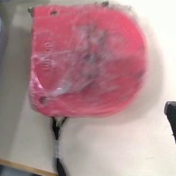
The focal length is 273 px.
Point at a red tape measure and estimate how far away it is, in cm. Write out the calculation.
Pixel: (87, 59)
Edge pixels: (30, 63), (146, 57)
Size in pixels = √((146 − 30)² + (63 − 57)²) = 116 px
Physical size ≈ 6.3 cm
Distance from the camera = focal length × physical size ÷ size in pixels = 273 × 6.3 ÷ 116 = 14.8 cm
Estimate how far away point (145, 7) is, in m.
0.175
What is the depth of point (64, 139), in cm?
16.5
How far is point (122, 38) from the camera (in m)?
0.147
